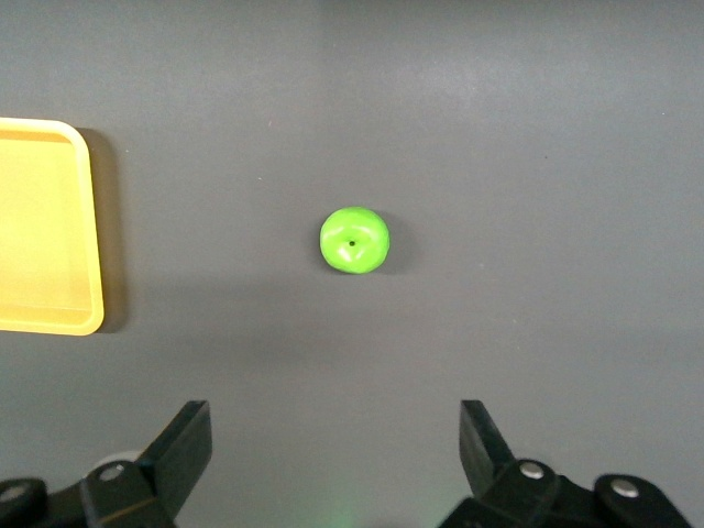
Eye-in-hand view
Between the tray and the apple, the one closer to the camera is the apple.
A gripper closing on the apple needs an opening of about 7.6 centimetres.
